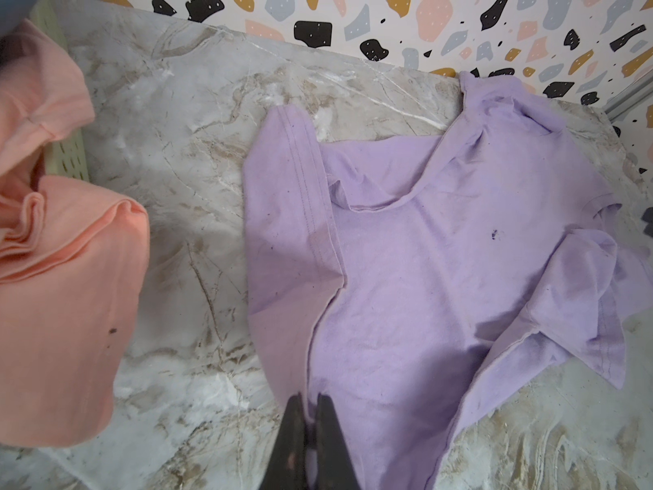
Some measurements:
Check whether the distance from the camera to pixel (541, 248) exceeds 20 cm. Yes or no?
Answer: yes
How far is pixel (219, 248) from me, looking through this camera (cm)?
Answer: 25.2
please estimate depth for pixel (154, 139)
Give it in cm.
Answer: 27.5
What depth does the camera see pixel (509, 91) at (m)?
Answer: 0.496
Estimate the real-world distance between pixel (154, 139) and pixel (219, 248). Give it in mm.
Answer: 129
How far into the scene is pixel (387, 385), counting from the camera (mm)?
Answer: 251
